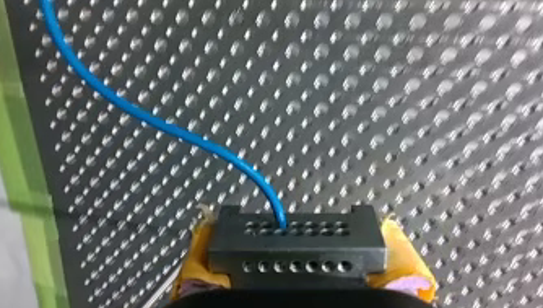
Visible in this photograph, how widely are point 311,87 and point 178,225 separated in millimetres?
171

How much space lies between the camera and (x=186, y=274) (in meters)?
0.113

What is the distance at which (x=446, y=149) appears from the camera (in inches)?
12.64

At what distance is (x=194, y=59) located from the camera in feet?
1.171

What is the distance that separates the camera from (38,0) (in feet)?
1.253

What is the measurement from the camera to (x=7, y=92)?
42.5cm

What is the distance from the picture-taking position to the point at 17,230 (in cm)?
48.6

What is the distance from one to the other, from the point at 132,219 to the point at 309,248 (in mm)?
351

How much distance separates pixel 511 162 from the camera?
0.310m

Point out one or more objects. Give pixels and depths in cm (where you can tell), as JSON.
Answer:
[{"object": "blue cable", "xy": [132, 111]}, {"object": "black connector", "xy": [296, 235], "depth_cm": 11.5}]

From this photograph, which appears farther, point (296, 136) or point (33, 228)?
point (33, 228)

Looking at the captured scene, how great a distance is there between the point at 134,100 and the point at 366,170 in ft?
0.611

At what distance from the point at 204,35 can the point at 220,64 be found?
0.074 ft

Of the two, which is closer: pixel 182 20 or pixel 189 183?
pixel 182 20

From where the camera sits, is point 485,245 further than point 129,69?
No

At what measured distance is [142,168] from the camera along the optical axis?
16.04 inches

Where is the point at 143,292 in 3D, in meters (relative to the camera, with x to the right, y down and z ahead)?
(-0.120, 0.130, 0.461)

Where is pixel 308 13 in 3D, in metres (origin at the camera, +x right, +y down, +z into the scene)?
(0.024, -0.090, 0.319)
